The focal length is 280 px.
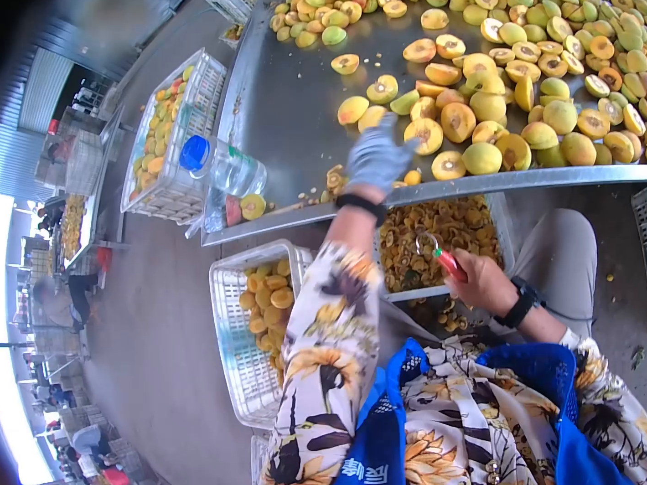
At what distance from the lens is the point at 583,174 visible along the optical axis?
27.7 centimetres

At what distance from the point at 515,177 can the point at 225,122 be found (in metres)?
0.73

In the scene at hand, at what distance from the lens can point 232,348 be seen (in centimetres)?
83.1

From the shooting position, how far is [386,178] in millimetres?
329

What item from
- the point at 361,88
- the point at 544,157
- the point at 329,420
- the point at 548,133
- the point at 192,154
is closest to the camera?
the point at 329,420

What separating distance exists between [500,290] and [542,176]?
0.20 m

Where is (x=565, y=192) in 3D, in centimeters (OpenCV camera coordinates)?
(72.1, -17.5, 60.8)

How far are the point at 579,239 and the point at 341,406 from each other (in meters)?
0.44

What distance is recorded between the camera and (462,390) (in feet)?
0.83

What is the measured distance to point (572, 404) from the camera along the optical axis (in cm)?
16.8

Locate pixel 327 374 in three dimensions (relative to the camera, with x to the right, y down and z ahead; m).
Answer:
(-0.001, 0.129, 0.256)

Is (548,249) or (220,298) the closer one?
(548,249)

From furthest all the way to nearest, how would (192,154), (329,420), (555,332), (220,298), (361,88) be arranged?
(220,298), (361,88), (192,154), (555,332), (329,420)

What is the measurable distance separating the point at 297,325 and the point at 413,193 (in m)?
0.26

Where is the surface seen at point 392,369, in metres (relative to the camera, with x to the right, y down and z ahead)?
(0.070, 0.137, 0.272)

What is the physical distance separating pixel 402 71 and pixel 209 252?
1105mm

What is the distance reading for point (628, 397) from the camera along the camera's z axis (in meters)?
0.13

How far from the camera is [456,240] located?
0.62 meters

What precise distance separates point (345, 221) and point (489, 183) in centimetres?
22.6

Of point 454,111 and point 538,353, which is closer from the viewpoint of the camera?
point 538,353

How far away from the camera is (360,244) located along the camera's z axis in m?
0.31

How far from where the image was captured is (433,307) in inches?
30.14

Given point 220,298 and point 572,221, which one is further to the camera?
point 220,298
